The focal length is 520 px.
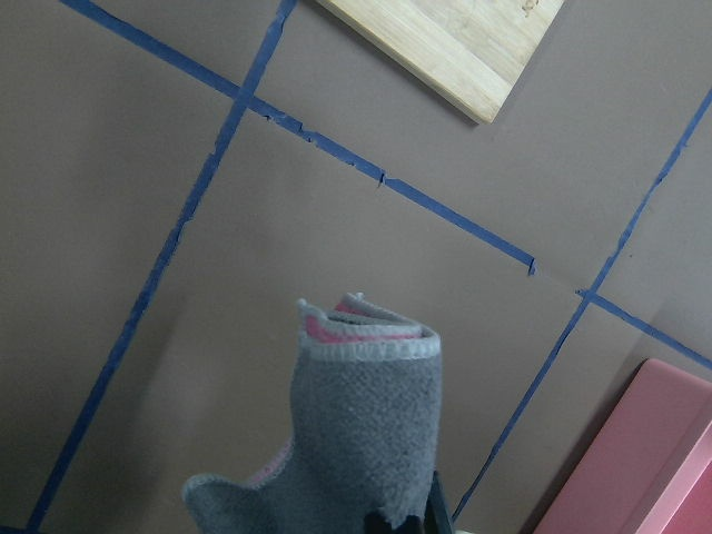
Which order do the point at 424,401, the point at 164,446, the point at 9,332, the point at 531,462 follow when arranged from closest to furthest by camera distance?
the point at 424,401
the point at 9,332
the point at 164,446
the point at 531,462

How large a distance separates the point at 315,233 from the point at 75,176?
177 millimetres

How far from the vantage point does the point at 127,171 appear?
14.45 inches

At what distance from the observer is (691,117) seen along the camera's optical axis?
0.51 m

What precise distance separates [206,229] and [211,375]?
12.5cm

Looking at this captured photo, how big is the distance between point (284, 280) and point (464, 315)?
0.18 m

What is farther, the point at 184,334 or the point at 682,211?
the point at 682,211

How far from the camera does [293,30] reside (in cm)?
37.3

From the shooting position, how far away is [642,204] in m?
0.52

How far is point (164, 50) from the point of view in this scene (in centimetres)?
35.2

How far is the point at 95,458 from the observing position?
422 millimetres

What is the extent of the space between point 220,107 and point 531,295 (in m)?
0.34

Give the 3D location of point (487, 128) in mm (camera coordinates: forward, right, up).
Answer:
(445, 113, 122)

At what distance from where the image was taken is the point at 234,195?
395 mm

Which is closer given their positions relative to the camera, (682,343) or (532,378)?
(532,378)

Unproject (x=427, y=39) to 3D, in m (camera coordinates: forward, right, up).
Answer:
(0.391, 0.054, 0.174)

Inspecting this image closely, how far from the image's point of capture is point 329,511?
17.8cm

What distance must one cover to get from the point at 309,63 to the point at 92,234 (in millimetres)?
201

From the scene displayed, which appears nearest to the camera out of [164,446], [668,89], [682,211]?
[164,446]

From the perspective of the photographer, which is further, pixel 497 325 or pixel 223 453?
pixel 497 325

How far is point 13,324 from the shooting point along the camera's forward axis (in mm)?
373

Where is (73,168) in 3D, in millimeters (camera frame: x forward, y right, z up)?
(356, -195, 70)

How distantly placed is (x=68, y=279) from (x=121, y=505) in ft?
0.67
